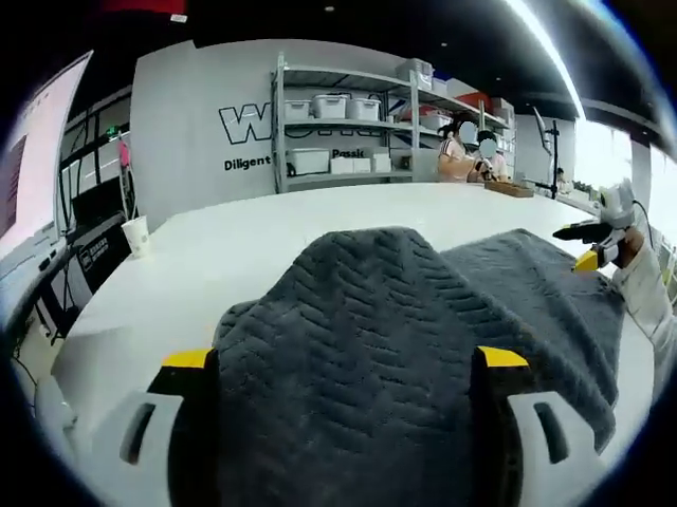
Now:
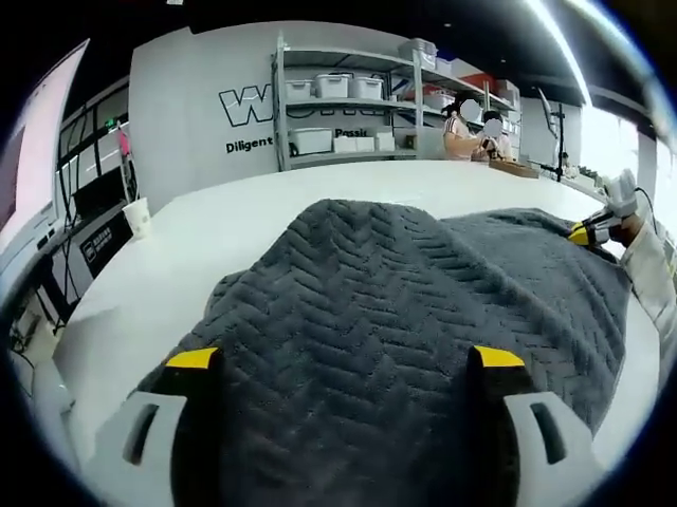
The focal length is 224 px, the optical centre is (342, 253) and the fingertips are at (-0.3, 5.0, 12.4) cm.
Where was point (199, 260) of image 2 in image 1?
[199, 281]
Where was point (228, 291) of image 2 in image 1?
[237, 323]
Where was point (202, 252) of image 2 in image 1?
[203, 277]
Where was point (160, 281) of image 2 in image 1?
[161, 303]
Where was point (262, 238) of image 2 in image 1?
[263, 260]
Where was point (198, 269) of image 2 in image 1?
[199, 290]
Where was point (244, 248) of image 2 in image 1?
[247, 272]
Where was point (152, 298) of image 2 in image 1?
[154, 320]
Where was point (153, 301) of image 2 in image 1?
[156, 323]
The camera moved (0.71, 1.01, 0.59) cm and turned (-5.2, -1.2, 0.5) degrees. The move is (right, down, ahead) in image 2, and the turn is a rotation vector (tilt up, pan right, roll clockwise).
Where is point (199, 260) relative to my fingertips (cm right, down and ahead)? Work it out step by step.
Same point in image 1: (199, 281)
Lens distortion: too large to triangulate
Depth ≈ 25.8 cm
Right of the camera ≈ -19.3 cm
Down from the camera ≈ 0.9 cm
From the fingertips = (right, down, depth) - fingertips = (-19.3, 0.9, 25.8) - (-0.3, 5.0, 12.4) = (-19.0, -4.1, 13.4) cm
Is that point where the fingertips would close? no
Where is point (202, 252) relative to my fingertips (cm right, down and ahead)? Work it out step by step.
Same point in image 1: (203, 277)
Lens distortion: too large to triangulate
Depth ≈ 27.6 cm
Right of the camera ≈ -20.1 cm
Down from the camera ≈ -0.1 cm
From the fingertips = (right, down, depth) - fingertips = (-20.1, -0.1, 27.6) - (-0.3, 5.0, 12.4) = (-19.8, -5.1, 15.2) cm
Is that point where the fingertips would close? no
